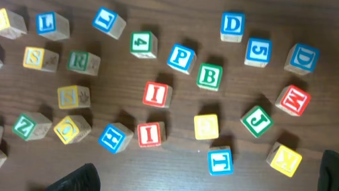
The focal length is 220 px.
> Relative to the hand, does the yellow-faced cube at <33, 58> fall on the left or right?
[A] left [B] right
A
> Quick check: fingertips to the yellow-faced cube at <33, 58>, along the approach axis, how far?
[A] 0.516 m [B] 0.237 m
B
